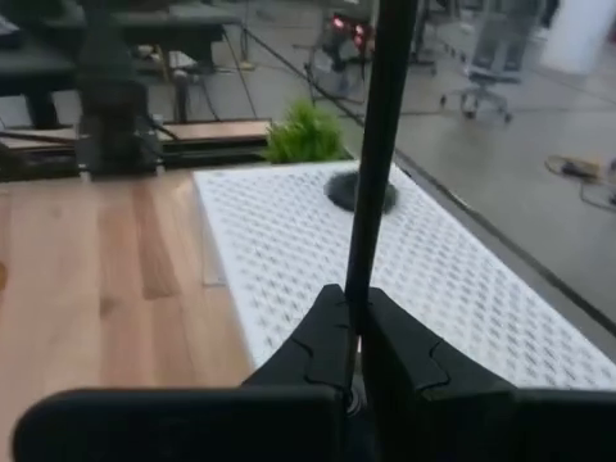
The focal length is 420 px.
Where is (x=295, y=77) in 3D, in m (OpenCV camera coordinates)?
(-0.111, -1.432, 3.928)

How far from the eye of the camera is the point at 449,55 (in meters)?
4.62

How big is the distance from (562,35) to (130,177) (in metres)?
5.30

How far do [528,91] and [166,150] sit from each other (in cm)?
464.8

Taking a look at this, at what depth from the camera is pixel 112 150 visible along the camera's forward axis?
0.63 m

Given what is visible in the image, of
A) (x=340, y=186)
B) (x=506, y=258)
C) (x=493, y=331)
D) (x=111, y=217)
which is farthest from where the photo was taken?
(x=506, y=258)

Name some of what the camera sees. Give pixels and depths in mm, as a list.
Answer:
- black stick (371,153): 79 mm

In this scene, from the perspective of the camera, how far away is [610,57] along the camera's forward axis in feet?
16.62

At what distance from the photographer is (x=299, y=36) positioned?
4.65 m

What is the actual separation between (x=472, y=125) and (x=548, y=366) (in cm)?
356.7

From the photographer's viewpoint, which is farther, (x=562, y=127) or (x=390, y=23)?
(x=562, y=127)

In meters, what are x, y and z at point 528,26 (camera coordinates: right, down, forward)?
(1.772, -1.646, 3.322)

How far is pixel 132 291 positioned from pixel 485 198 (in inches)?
94.21

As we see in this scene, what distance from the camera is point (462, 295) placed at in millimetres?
296

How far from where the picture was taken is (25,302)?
421 mm

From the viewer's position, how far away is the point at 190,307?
44.2 centimetres

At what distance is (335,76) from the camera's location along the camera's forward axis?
12.299 feet

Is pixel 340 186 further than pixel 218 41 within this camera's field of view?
No
